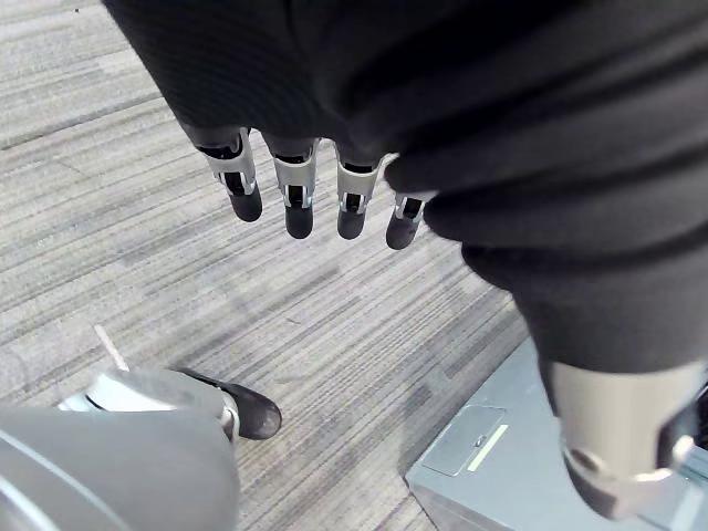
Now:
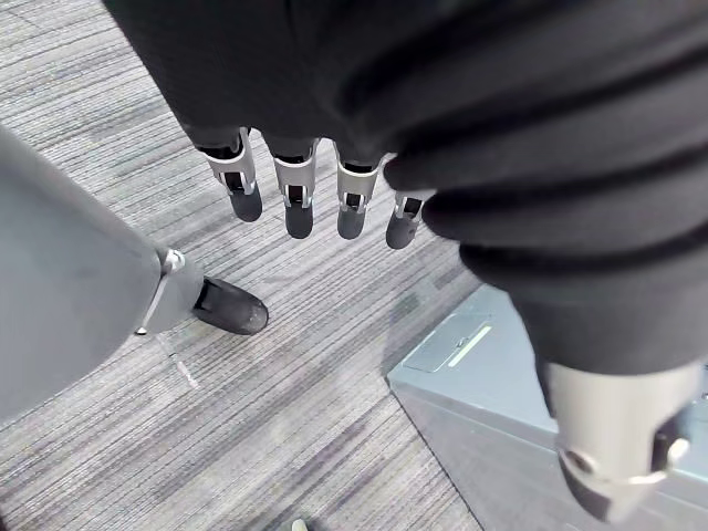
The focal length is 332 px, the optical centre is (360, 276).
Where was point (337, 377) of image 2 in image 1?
[354, 480]
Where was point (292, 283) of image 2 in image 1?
[305, 382]
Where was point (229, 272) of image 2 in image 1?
[244, 376]
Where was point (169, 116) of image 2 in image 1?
[194, 235]
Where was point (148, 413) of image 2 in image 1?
hidden
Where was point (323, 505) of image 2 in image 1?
out of view
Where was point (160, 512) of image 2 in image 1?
out of view
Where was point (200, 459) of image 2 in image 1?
out of view
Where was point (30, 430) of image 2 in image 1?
out of view
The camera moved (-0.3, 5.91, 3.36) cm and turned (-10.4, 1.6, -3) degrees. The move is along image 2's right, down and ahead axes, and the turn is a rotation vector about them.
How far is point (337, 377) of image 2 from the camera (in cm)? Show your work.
In image 1: (354, 480)
Lens distortion: small
Corrected for the turn = (354, 480) rotated by (10.4, -1.6, 3) degrees = (337, 404)
Shift in y = 404 - 377 = 27 px
Pixels from centre = 404 - 276 = 128 px
Depth = (focal length * move down - pixels from centre * move ahead) / shift = (332 * 5.91 - 128 * 3.36) / 27 = (1962.12 - 430.08) / 27 = 1532.04 / 27 = 56.7 cm
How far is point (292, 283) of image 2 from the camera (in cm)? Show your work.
In image 1: (305, 382)
Lens distortion: small
Corrected for the turn = (305, 382) rotated by (10.4, -1.6, 3) degrees = (294, 316)
Shift in y = 316 - 283 = 33 px
Pixels from centre = 316 - 276 = 40 px
Depth = (focal length * move down - pixels from centre * move ahead) / shift = (332 * 5.91 - 40 * 3.36) / 33 = (1962.12 - 134.4) / 33 = 1827.72 / 33 = 55.4 cm
